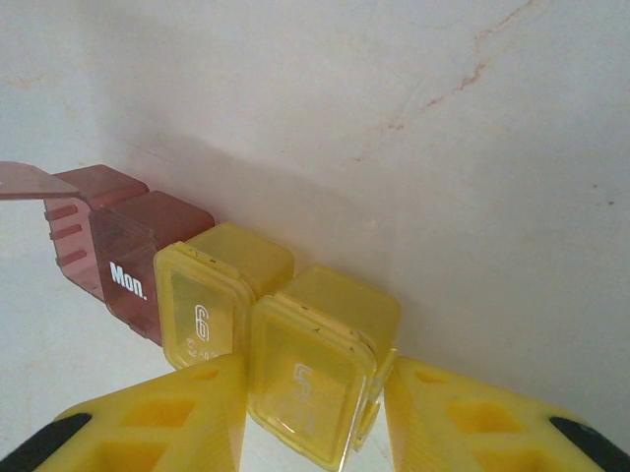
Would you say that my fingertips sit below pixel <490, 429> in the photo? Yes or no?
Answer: no
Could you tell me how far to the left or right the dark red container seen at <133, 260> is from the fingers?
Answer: left 49 mm
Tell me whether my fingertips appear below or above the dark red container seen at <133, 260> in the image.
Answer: below
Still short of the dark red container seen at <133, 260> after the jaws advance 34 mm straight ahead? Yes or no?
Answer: no
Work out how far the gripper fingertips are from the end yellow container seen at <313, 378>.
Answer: 15 mm
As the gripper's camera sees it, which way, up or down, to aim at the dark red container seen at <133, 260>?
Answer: up
